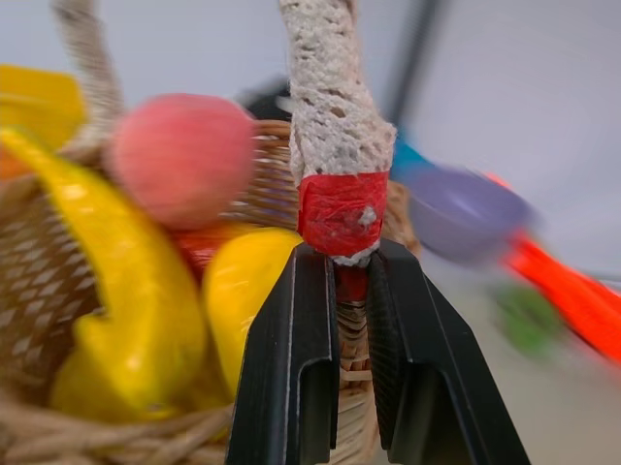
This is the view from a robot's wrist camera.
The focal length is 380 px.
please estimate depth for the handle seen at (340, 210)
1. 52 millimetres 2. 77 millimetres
2.
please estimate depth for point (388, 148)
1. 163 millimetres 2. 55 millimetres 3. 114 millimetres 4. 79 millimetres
4.
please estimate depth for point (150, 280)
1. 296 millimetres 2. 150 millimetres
2.
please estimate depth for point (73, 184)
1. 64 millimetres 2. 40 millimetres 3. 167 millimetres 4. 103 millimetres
3.
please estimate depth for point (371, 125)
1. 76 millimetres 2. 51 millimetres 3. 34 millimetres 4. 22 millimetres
1.
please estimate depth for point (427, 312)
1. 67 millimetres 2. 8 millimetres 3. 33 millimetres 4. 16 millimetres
1.
